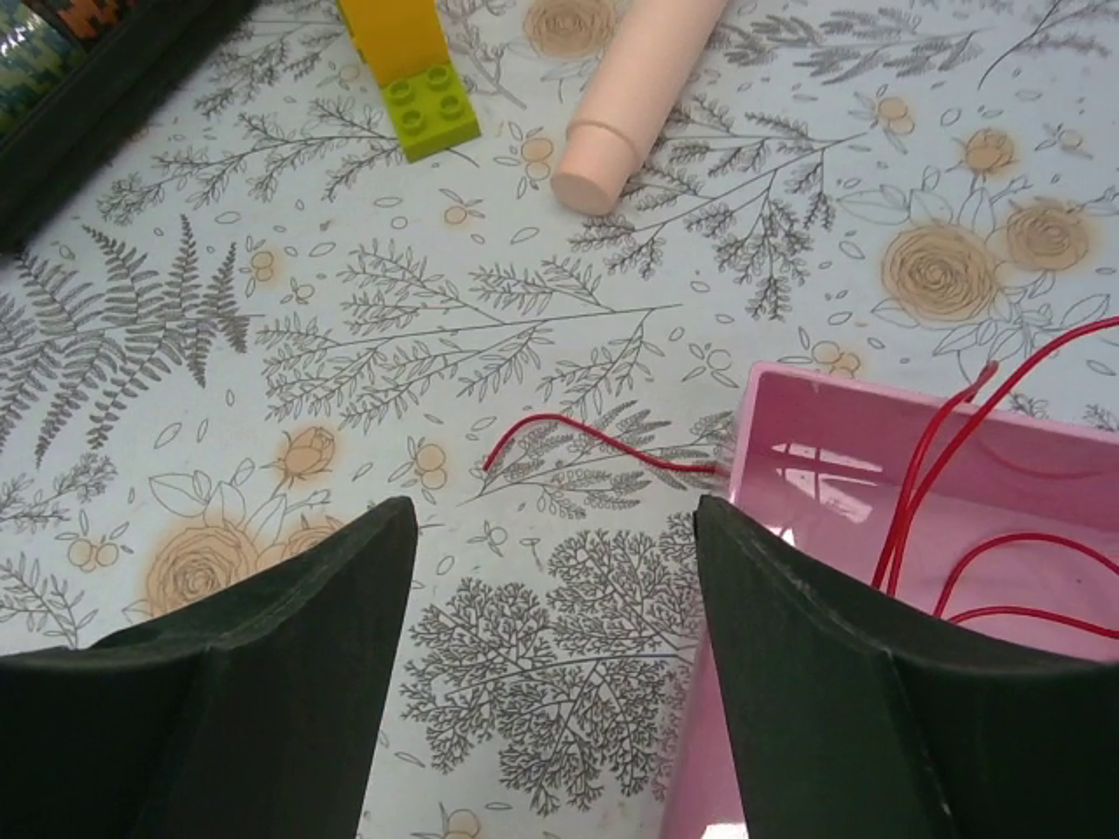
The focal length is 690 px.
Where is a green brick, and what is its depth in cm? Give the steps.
Pixel: (429, 109)
Endpoints: (394, 125), (467, 96)
Apparent size = √((467 − 394)² + (125 − 96)²) = 79 px
Physical size ≈ 3.1 cm
Depth = focal length × physical size ÷ apparent size = 690 × 3.1 ÷ 79 = 27.1 cm
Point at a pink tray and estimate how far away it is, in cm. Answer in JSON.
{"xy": [826, 444], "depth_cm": 20.5}
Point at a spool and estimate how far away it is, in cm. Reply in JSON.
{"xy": [37, 56], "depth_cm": 26.0}
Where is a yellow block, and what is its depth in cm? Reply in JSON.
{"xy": [397, 34], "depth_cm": 25.8}
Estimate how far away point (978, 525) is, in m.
0.210
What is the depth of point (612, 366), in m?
0.243
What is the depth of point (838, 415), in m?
0.185
